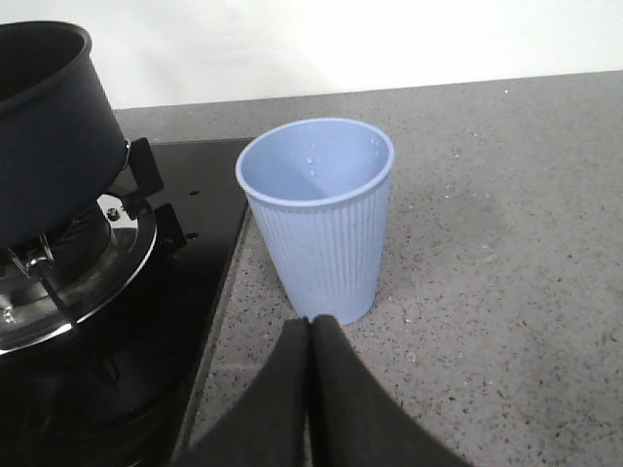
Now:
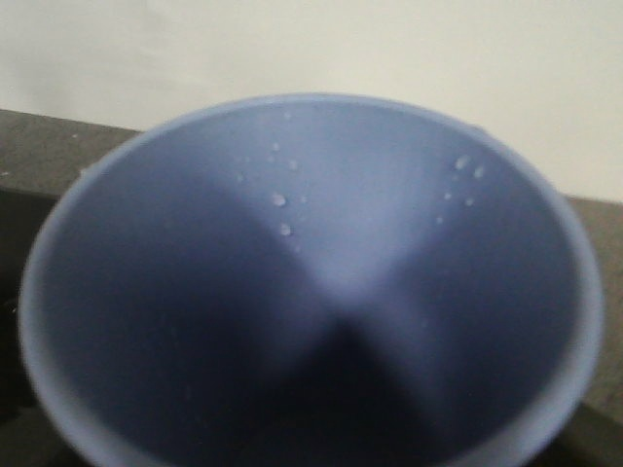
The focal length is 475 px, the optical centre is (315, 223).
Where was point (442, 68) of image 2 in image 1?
out of view
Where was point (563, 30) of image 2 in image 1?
out of view
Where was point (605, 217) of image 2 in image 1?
[578, 82]
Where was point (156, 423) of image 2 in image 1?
on the gripper
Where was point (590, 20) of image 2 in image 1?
out of view
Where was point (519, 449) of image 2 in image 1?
on the gripper
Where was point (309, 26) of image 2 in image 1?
out of view
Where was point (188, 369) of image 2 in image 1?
on the gripper
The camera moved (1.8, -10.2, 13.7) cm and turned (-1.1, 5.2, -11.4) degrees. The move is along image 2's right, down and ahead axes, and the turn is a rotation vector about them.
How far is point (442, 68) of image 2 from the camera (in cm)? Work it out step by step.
Same point in image 1: out of view, so can't triangulate
Estimated depth ≈ 37.4 cm
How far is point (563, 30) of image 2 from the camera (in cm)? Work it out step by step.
Same point in image 1: out of view, so can't triangulate
Estimated depth ≈ 34.9 cm
